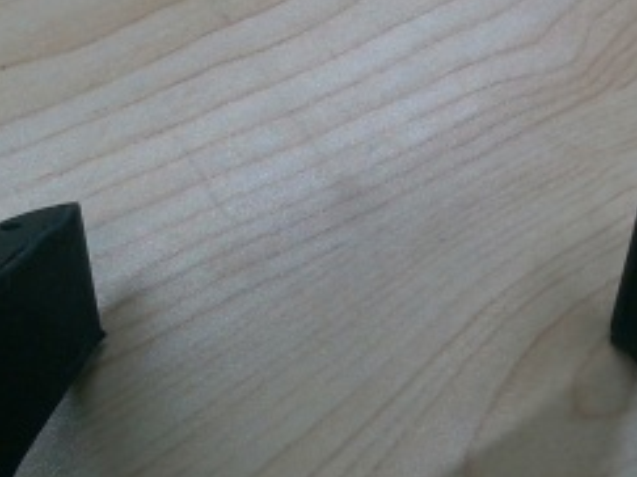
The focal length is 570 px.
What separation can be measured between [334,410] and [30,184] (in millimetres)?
71

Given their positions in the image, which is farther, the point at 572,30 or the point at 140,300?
the point at 572,30

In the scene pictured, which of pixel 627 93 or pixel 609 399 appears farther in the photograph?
pixel 627 93

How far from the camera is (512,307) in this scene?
0.325ft

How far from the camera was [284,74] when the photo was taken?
0.389 feet

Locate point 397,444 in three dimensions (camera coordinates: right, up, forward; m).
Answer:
(0.013, -0.033, 0.090)

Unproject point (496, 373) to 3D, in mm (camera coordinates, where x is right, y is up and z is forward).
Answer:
(30, -23, 94)

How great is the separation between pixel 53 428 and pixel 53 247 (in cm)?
3.3

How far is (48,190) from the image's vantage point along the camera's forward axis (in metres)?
0.108

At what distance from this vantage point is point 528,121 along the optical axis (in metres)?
0.115

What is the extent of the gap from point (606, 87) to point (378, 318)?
2.75 inches

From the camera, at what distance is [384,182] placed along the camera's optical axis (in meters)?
0.109

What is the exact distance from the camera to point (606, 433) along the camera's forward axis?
0.297ft

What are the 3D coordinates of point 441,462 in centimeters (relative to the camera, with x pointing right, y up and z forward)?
(1.9, -3.5, 8.9)

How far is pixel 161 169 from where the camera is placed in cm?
11.0

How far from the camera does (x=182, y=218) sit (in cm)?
10.6

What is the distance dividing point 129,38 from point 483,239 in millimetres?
84

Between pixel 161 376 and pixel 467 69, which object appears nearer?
pixel 161 376

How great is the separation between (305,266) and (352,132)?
3.0cm

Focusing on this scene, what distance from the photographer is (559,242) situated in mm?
104
